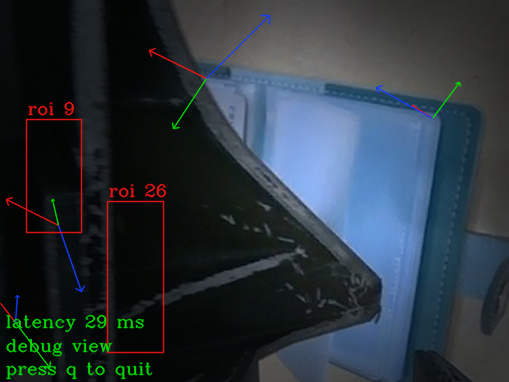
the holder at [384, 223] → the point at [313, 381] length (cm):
7.7
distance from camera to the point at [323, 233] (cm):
15.8
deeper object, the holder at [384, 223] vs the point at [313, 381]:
point at [313, 381]
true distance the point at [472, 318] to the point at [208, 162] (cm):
12.2
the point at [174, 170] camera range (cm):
13.7
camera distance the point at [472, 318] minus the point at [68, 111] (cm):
9.3
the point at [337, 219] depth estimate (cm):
23.3
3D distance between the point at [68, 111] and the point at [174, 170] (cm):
2.4
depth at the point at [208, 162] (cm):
14.0
